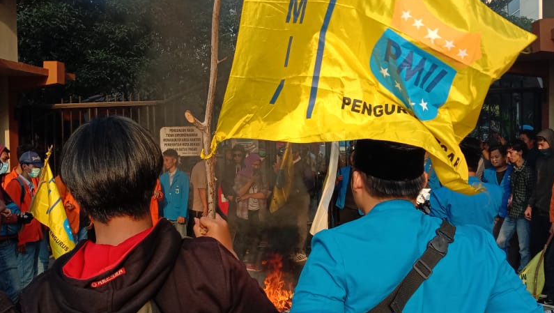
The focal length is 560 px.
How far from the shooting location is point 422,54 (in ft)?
7.64

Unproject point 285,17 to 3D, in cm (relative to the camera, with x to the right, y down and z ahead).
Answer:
(4, -60, 242)

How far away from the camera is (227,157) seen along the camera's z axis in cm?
1060

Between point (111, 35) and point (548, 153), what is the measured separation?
444 inches

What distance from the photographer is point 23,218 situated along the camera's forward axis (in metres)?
5.48

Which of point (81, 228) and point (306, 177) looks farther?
point (306, 177)

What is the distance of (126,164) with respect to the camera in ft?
4.89

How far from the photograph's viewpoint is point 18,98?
1035cm

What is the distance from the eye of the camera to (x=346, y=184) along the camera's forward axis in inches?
297

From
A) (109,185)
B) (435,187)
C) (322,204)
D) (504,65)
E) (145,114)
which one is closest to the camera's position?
(109,185)

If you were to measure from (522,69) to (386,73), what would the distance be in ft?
26.0

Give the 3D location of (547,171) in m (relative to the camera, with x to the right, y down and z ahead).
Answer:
(3.48, 0.20, 7.29)

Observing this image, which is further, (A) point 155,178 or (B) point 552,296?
(B) point 552,296

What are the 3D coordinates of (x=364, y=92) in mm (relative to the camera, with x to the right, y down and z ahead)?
(367, -268, 2352)

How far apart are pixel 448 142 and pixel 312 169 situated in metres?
8.70

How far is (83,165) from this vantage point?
4.91 feet

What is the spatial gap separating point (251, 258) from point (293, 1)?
6950mm

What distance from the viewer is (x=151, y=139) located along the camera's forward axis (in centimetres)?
157

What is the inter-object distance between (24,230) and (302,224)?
515 cm

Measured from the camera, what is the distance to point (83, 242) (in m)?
1.58

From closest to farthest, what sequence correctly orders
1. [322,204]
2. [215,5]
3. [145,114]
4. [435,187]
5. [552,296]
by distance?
[215,5]
[322,204]
[435,187]
[552,296]
[145,114]

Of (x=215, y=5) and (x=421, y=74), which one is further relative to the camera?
(x=215, y=5)

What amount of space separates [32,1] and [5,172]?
9.51 meters
